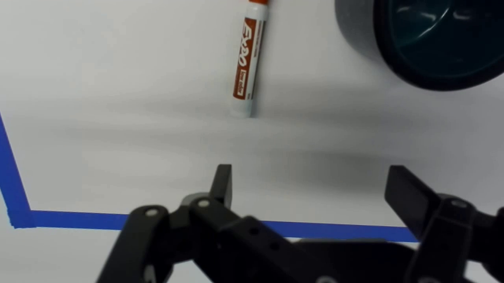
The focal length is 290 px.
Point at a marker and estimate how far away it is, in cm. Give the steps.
Location: (249, 59)
Endpoints: (237, 55), (258, 58)
Size in pixels = √((258 - 237)² + (58 - 55)²) = 21 px
True size ≈ 1.7 cm
Depth = focal length × true size / size in pixels = 290 × 1.7 / 21 = 23.5 cm
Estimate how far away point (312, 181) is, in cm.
30.4
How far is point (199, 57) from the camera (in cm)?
24.4
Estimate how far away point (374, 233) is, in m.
0.335
